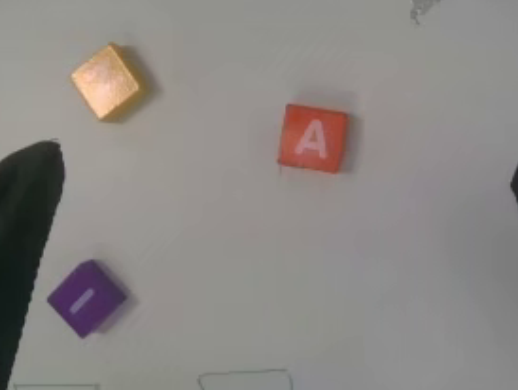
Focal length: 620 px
Operator: How wide does the orange block near 316,125 measure? In m, please. No need to be exact. Digits only.
Robot: 0.03
Operator: Give your best guess for how wide the yellow block near 106,82 is. In m, please. No need to be exact. Digits only.
Robot: 0.03
